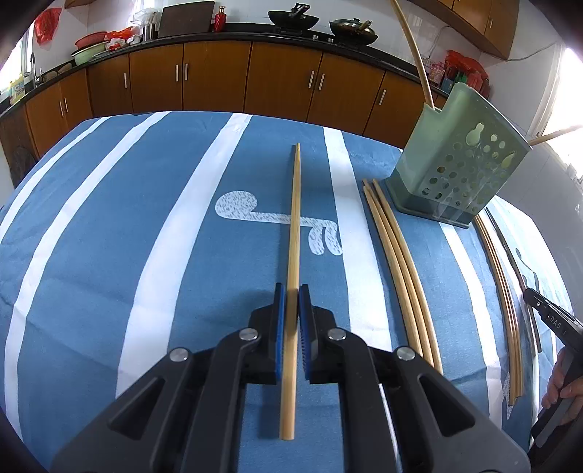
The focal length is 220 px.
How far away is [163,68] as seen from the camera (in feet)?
2.649

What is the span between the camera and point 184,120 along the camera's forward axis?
0.790 ft

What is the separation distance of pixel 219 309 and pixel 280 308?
3.9 centimetres

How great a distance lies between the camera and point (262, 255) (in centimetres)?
14.1

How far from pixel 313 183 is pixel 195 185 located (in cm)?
10.4

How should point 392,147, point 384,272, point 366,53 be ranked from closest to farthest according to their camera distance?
point 384,272 < point 392,147 < point 366,53

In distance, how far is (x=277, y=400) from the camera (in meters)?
0.088

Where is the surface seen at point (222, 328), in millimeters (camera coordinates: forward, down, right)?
(107, 48, -36)

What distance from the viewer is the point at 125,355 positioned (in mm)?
82

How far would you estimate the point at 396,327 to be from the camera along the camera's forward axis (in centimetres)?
12.4

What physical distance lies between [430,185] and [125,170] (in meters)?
0.293

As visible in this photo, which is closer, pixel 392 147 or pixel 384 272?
pixel 384 272

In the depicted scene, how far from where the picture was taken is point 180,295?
113mm

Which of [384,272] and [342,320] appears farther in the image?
[384,272]

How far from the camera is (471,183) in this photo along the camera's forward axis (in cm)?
16.6

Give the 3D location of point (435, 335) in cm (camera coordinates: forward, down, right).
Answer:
(12.2, 6.9, 10.2)

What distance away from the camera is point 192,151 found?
0.200 metres

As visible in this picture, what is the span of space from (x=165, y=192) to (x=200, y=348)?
12.4 cm

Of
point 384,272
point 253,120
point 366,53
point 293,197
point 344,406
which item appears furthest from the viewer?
point 366,53

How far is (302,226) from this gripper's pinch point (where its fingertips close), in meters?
0.055

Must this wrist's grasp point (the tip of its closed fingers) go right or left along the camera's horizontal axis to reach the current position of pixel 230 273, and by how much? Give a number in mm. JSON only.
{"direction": "left", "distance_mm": 36}

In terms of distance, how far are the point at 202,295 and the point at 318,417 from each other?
3.59 inches

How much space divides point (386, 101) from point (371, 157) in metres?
1.150

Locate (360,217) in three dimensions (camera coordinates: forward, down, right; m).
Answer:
(0.182, -0.017, 0.058)

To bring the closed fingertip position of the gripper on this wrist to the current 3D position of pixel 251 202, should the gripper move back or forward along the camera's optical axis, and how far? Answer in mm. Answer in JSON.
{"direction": "forward", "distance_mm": 38}

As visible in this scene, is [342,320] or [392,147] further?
[392,147]

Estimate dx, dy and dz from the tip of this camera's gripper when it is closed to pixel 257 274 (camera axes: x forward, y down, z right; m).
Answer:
(0.001, -0.013, -0.020)
